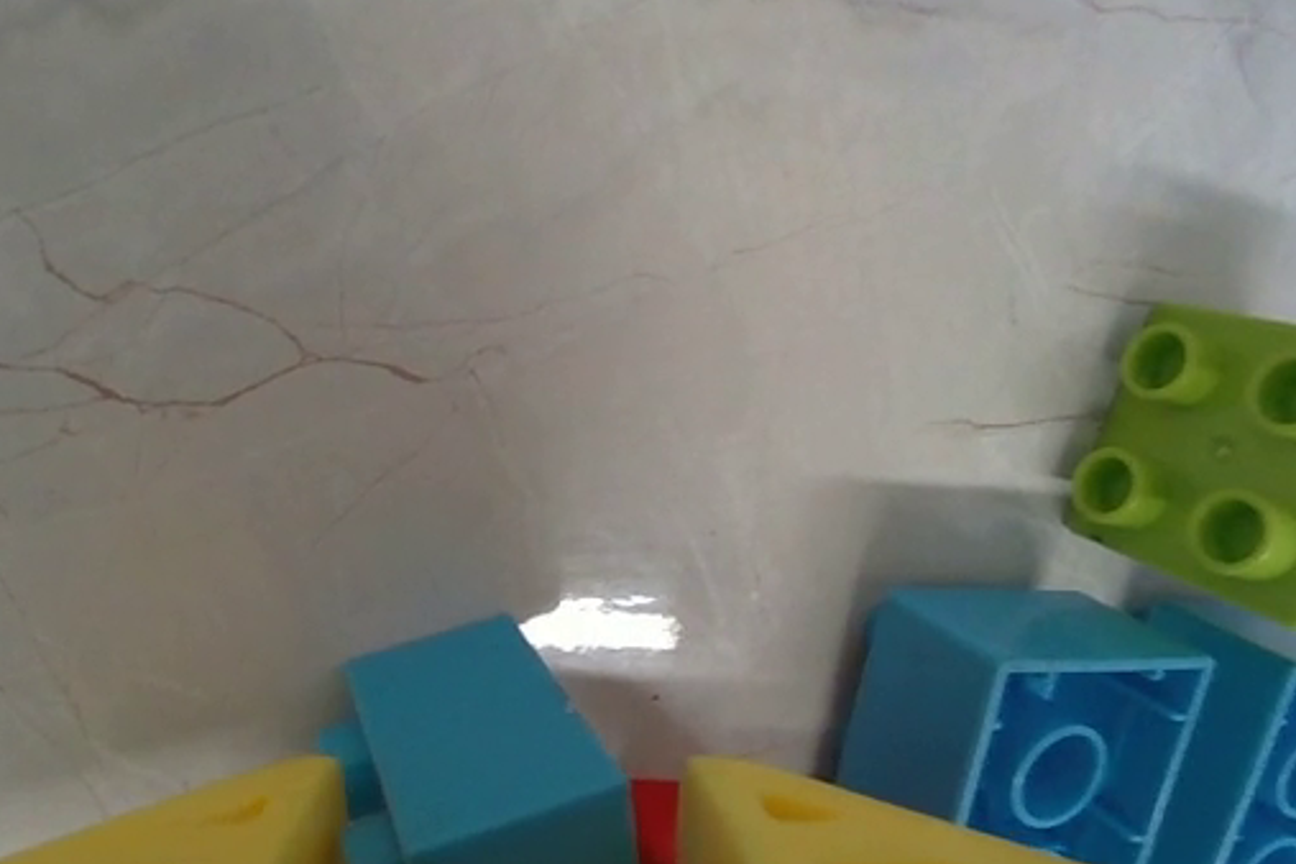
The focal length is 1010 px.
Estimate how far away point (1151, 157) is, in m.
0.121
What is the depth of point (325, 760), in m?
0.087
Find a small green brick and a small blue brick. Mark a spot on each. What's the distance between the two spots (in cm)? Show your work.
Small green brick: at (1210, 476), depth ≈ 11.5 cm
Small blue brick: at (1026, 719), depth ≈ 11.1 cm
Difference across the image ≈ 3.6 cm
Depth difference = 11.5 − 11.1 = 0.4 cm
Straight-line distance = √(difference across the image² + depth difference²) = √(3.6² + 0.4²) = 3.6 cm
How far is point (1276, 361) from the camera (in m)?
0.110
